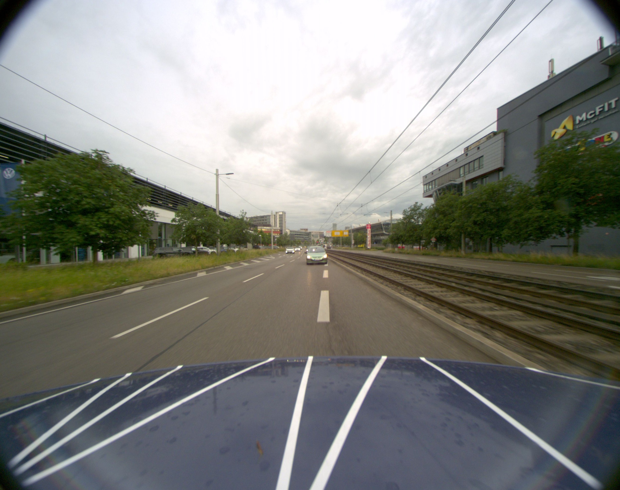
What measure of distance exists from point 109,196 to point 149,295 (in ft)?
27.1

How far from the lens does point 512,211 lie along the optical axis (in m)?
24.5

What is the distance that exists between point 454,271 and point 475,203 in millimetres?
19637

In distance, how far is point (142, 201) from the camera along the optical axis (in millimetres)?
13814

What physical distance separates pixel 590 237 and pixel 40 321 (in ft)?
151

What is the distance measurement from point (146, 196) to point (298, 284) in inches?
479

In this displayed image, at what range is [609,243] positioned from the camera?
24848 mm

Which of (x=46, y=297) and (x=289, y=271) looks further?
(x=289, y=271)

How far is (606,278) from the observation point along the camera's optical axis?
1062cm

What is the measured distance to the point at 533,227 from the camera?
18.9m

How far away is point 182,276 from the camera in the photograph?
13019mm

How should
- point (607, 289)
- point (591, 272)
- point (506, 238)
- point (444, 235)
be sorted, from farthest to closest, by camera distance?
point (444, 235) → point (506, 238) → point (591, 272) → point (607, 289)

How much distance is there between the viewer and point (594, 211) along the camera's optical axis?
17.3 meters

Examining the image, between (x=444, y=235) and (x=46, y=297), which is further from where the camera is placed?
(x=444, y=235)

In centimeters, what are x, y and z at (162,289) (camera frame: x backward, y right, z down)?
(-926, -633, 180)

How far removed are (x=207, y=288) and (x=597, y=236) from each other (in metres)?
41.9

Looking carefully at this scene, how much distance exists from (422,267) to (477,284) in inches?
255

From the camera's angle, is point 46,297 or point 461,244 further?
point 461,244

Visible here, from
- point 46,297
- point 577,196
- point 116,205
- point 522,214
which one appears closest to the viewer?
point 46,297

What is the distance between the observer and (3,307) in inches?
233

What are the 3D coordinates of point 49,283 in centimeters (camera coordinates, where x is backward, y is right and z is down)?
(-769, -925, 127)

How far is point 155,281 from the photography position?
10960mm

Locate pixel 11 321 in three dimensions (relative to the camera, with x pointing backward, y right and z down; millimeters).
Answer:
(-5534, -7618, 1877)
